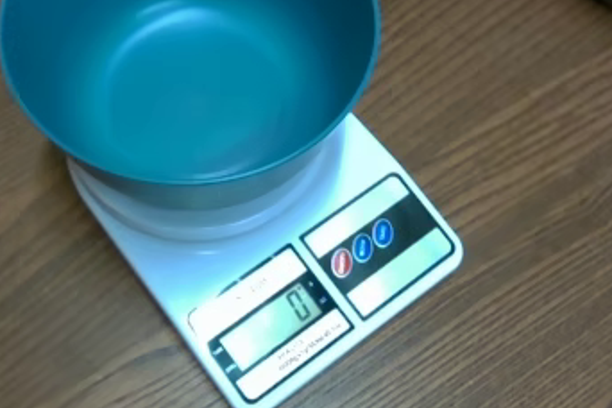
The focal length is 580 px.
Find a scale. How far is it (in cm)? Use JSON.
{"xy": [278, 274], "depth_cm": 30.1}
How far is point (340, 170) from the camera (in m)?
0.318
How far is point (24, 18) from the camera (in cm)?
26.1
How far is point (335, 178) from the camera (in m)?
0.317
